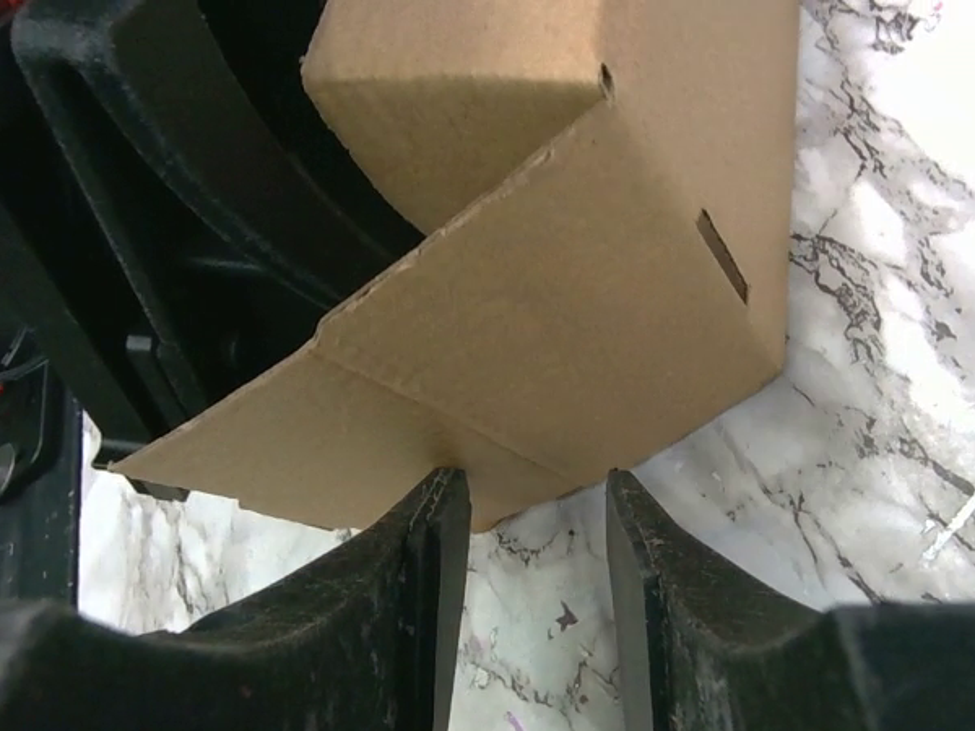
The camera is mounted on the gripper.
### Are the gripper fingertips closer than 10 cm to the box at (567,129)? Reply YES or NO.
YES

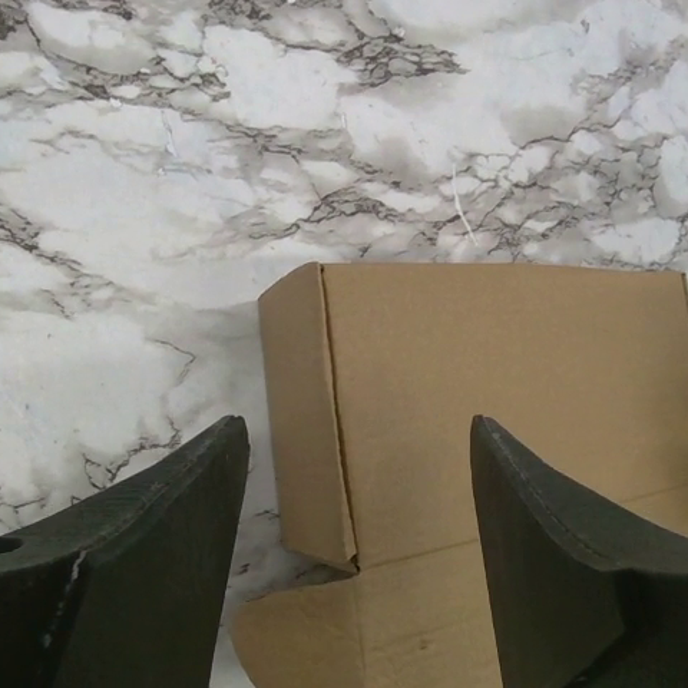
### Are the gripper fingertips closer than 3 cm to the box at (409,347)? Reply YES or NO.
NO

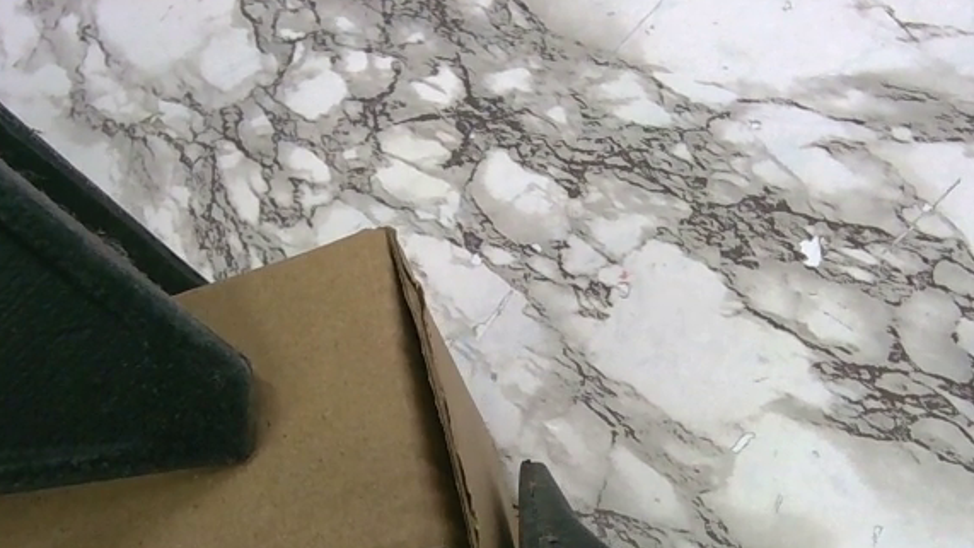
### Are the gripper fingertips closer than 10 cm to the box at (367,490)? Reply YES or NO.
YES

